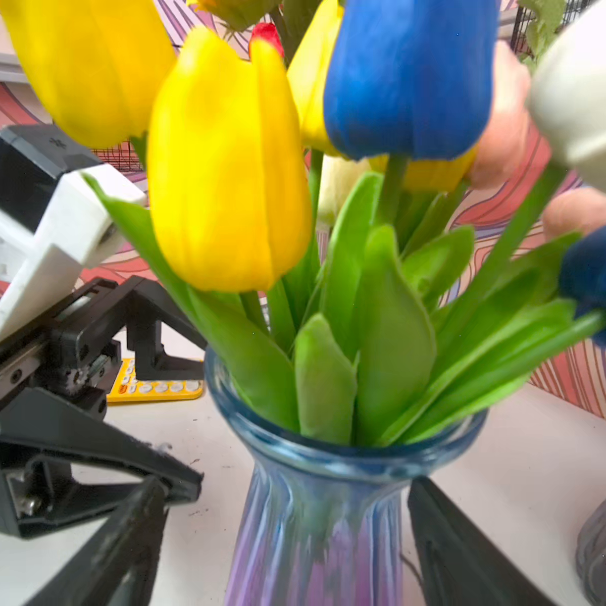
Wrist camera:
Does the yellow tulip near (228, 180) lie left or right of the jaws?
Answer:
Left
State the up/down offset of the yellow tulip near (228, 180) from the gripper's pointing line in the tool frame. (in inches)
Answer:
Up: 3.1 in
